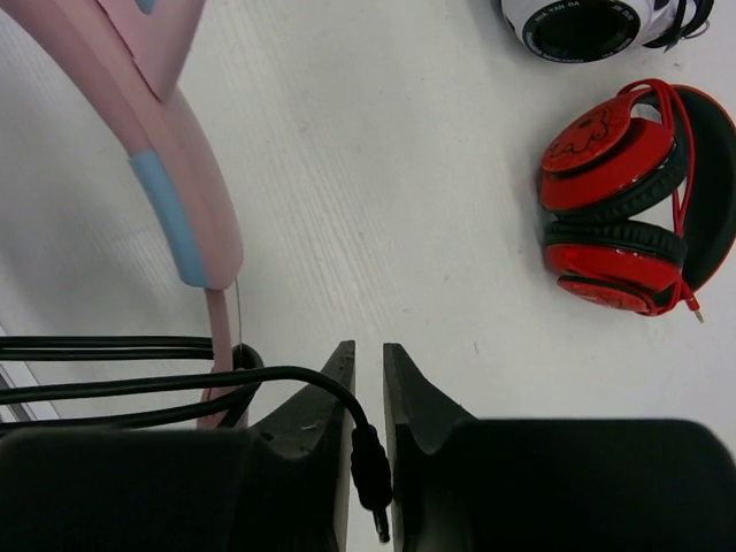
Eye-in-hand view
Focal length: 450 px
How distant is the red-and-black headphones located at 614,163 from the gripper fingertips (millimeters)?

The gap is 208 millimetres.

